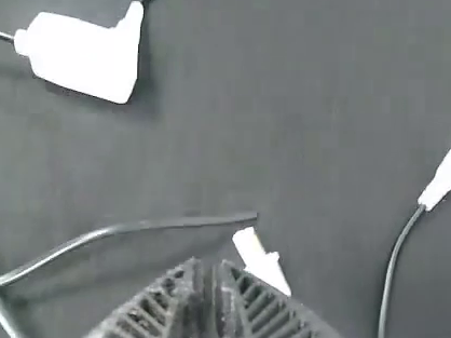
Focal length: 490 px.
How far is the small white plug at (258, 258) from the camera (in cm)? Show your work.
Real span: about 3.6 cm
Opposite edges: (234, 235), (290, 288)
Apparent span = sqrt((290 - 234)^2 + (288 - 235)^2) = 77 px
Depth = focal length * real span / apparent span = 490 * 3.6 / 77 = 22.9 cm
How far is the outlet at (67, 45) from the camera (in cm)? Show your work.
Real span: about 5.8 cm
Opposite edges: (15, 40), (138, 53)
Apparent span = sqrt((138 - 15)^2 + (53 - 40)^2) = 124 px
Depth = focal length * real span / apparent span = 490 * 5.8 / 124 = 22.9 cm
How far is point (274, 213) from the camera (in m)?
0.24
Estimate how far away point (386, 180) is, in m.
0.25
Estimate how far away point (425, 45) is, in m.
0.28
